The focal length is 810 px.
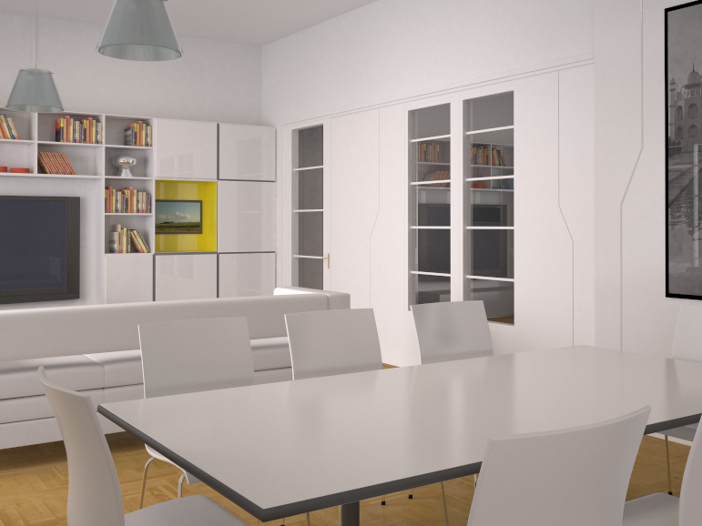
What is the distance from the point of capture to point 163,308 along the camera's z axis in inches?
191

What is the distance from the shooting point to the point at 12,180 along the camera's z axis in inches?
322

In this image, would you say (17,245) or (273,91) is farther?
(273,91)

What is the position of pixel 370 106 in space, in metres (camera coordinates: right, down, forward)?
(0.19, -1.53, 7.80)

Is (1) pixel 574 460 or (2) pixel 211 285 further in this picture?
(2) pixel 211 285

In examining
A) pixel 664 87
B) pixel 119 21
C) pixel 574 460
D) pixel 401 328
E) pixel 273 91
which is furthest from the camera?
pixel 273 91

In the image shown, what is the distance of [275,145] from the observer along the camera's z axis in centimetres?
950

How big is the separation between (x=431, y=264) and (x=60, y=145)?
4048 mm

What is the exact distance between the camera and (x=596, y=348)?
395cm

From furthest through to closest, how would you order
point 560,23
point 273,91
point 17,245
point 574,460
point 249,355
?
point 273,91, point 17,245, point 560,23, point 249,355, point 574,460

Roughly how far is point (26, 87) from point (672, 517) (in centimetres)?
562

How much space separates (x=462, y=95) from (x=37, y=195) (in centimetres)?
453

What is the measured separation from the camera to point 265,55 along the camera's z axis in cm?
968

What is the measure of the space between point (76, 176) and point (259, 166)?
209 cm

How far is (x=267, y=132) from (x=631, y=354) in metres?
6.40

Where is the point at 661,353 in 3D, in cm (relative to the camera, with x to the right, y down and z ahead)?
(192, 56, 501)

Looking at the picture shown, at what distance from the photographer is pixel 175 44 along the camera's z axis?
4.25 metres

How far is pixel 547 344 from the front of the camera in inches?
237

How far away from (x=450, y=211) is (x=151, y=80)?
4.06m

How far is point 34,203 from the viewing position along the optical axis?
27.0 ft

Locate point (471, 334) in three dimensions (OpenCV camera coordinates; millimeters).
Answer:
(615, 364, 4154)

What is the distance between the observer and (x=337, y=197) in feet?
27.6

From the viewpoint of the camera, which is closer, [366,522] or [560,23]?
[366,522]
